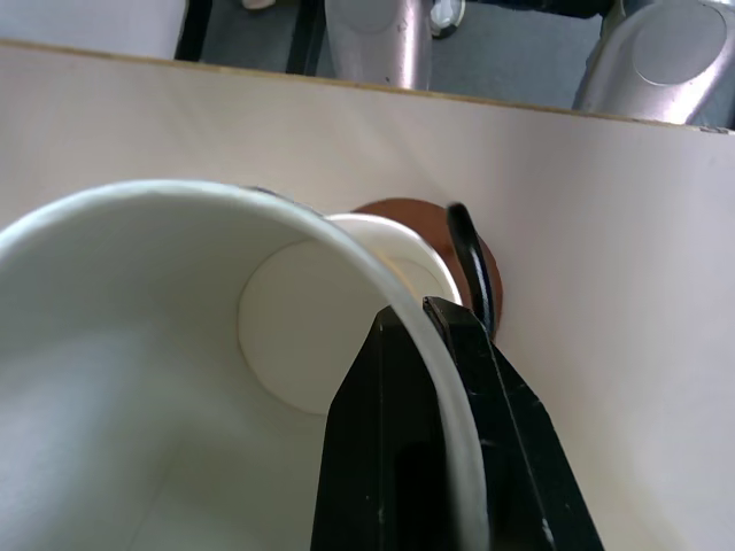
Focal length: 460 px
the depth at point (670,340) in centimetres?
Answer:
Its depth is about 22.3 cm.
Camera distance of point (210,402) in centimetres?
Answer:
11.9 cm, roughly.
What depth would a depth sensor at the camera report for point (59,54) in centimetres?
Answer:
Close to 29.0 cm.
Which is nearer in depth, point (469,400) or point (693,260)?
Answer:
Point (469,400) is nearer.
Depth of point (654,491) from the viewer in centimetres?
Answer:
That's 22.4 cm.
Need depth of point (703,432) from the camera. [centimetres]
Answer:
That's 22.0 cm.
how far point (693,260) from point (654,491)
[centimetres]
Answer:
About 11.8 cm.
